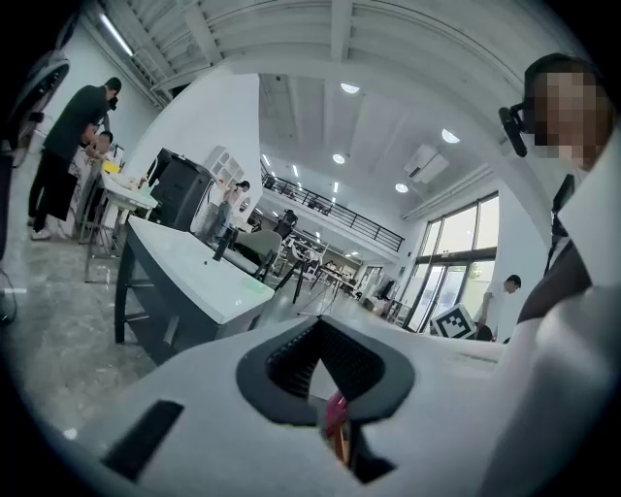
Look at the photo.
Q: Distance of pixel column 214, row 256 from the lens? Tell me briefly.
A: Roughly 2.2 feet from the viewpoint.
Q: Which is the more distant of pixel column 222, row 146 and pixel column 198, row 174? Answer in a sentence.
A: Pixel column 222, row 146 is the farther one.
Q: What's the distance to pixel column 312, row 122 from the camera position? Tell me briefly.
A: Estimated at 17.9 feet.
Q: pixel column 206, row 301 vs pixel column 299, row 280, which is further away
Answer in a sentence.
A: Pixel column 299, row 280 is deeper.
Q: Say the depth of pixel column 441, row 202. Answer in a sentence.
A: It's roughly 14.2 feet from the lens.
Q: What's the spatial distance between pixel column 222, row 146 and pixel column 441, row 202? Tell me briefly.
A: Around 22.6 feet.
